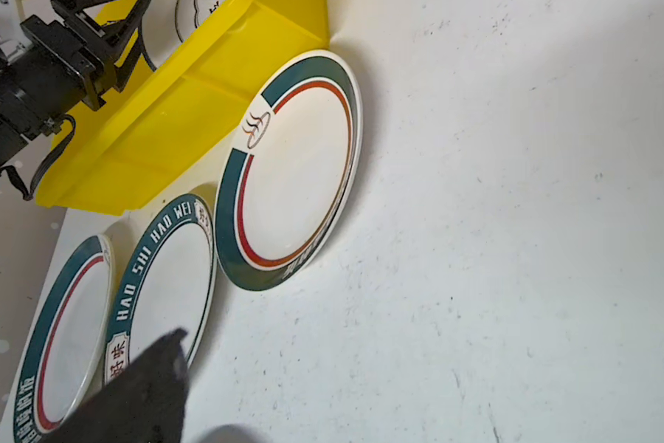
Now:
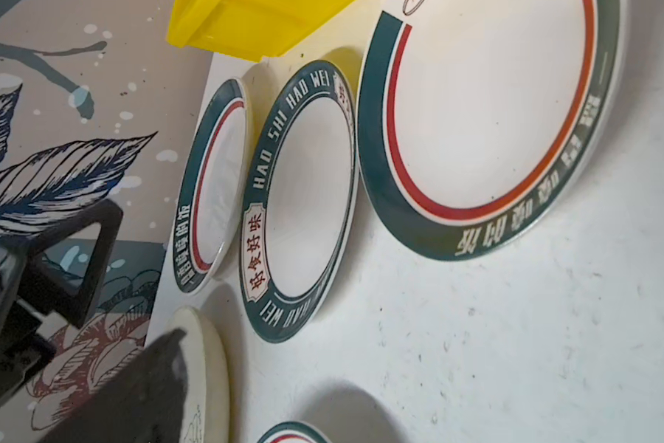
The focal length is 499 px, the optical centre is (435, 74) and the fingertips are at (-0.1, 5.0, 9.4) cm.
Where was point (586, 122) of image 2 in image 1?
[346, 176]
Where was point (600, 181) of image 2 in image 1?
[358, 209]
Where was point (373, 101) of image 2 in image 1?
[227, 209]
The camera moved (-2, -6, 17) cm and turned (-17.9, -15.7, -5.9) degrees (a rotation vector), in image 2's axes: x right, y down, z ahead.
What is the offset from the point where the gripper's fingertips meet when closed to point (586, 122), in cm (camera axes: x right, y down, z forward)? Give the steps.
Match in image 1: (346, 176)
Lens distortion: small
With the camera's turn undone = (346, 176) rotated by (17.9, 15.7, 5.9) degrees = (483, 15)
Shift in y = 15 − 122 = -107 px
Pixels from centre = 15 − 74 = -59 px
Depth = (focal length × move down − pixels from centre × move ahead) ÷ shift = (499 × (-6) − (-59) × 17) ÷ (-107) = (-2994 − (-1003)) ÷ (-107) = -1991 ÷ (-107) = 18.6 cm
Right of the camera = (x − centre x) × depth ÷ focal length = (586 − 435) × 18.6 ÷ 499 = 5.6 cm
Down from the camera = (y − centre y) × depth ÷ focal length = (122 − 74) × 18.6 ÷ 499 = 1.8 cm
From the fingertips = (right, down, depth) − fingertips = (5.6, 1.8, 18.6) − (-0.1, 5.0, 9.4) = (5.7, -3.2, 9.2) cm
Would the fingertips close on that exact spot? no
